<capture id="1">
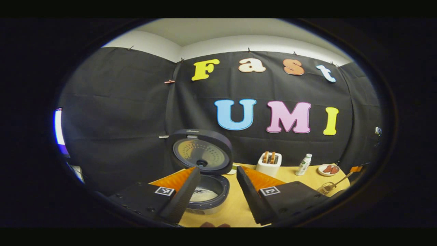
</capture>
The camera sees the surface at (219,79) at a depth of 88.4 cm.
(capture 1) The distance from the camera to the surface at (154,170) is 96.1 cm.
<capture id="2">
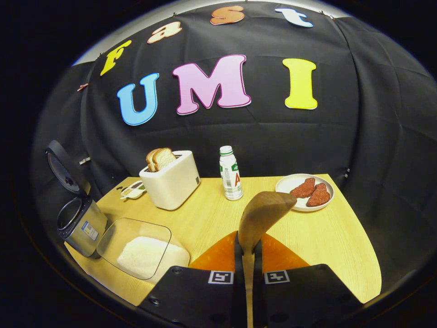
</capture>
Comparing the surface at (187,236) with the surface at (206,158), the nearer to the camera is the surface at (187,236).
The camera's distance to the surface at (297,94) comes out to 51.6 cm.
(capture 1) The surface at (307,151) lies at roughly 64.7 cm from the camera.
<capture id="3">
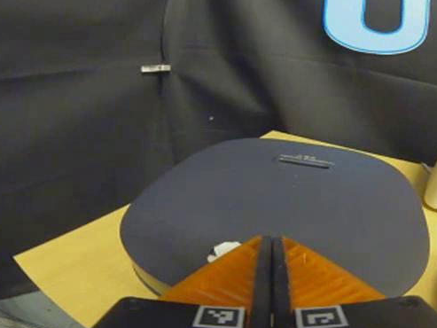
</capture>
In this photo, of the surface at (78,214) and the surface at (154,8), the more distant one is the surface at (78,214).
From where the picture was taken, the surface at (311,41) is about 72.2 cm away.
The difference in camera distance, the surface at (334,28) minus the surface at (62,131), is -20.0 cm.
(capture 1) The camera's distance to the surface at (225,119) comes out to 88.7 cm.
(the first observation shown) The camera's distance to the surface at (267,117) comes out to 79.1 cm.
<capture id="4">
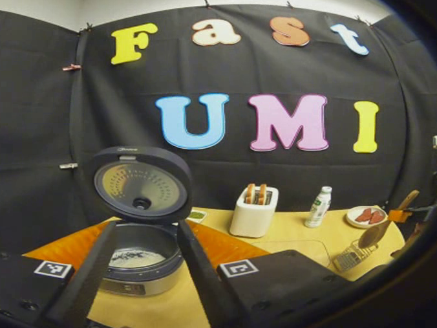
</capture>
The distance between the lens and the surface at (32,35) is 54.1 cm.
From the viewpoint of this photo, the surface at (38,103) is 71.6 cm away.
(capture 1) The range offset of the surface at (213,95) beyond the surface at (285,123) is 18.1 cm.
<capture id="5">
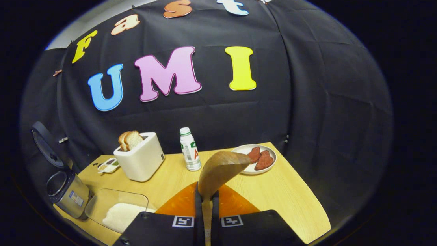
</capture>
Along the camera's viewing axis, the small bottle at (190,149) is 44.8 cm out.
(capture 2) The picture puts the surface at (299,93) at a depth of 50.9 cm.
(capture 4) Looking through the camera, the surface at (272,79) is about 85.4 cm away.
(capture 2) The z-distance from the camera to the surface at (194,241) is 33.3 cm.
